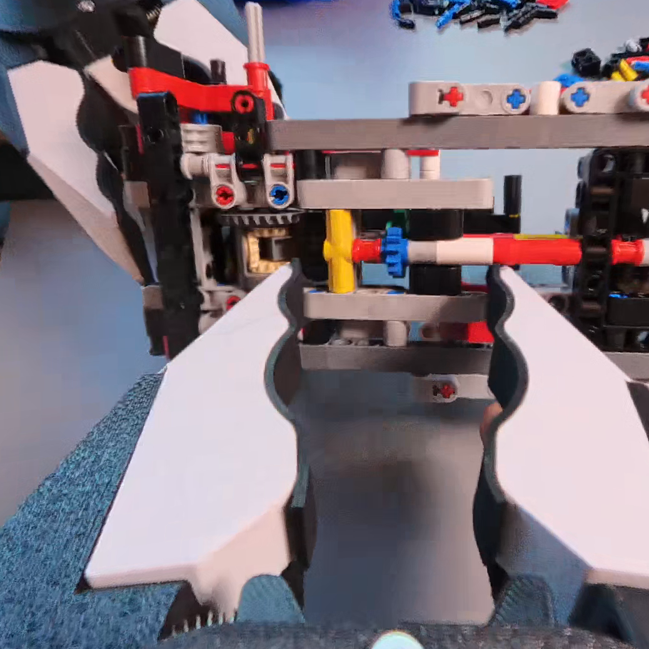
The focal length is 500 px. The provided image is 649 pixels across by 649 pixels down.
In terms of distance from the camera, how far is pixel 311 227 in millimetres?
151

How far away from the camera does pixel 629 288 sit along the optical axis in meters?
0.126

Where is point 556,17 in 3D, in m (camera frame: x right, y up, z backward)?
(0.155, 0.203, -0.307)

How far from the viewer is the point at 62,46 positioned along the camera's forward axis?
21.6 centimetres

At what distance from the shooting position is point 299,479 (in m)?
0.075

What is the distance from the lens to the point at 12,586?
0.067 m

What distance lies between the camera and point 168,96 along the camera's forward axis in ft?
0.456

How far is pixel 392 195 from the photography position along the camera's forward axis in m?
0.132

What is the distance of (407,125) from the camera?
131 mm

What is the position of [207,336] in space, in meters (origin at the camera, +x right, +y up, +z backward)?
(-0.022, -0.002, -0.107)

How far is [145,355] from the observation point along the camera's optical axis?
259 mm

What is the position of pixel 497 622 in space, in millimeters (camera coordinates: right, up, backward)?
(20, -33, -55)
